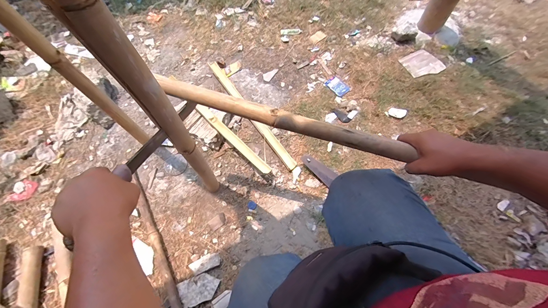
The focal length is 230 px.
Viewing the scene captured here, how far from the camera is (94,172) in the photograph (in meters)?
0.342

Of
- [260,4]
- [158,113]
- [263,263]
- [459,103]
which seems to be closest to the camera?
[158,113]

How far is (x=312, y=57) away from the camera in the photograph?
1179 mm

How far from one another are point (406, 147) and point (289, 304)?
34.5 cm

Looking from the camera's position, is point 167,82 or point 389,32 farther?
point 389,32

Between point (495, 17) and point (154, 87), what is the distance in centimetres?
173.2

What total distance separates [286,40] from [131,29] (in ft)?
2.862

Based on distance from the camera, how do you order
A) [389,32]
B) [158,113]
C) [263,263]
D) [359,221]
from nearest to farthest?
[158,113] < [359,221] < [263,263] < [389,32]

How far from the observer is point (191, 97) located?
0.513 meters

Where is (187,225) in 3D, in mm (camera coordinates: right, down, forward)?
(-316, 260, 847)

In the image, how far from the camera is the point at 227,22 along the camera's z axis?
1.271m

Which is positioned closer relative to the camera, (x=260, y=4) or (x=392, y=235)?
(x=392, y=235)

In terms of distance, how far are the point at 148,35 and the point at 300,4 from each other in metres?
0.863

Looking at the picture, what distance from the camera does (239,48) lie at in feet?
4.025

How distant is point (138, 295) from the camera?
0.839 ft

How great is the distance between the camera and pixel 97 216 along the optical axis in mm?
288

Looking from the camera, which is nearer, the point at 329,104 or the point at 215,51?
the point at 329,104

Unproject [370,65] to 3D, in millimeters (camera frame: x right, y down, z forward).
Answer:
(466, -426, 1121)

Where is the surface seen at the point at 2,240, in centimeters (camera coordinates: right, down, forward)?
(-96.4, 30.6, 82.4)

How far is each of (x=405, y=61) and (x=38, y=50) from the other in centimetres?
131.4

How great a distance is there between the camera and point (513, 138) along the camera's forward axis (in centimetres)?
90.2

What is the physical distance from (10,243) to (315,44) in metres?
1.513

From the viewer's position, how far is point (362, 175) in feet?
1.704
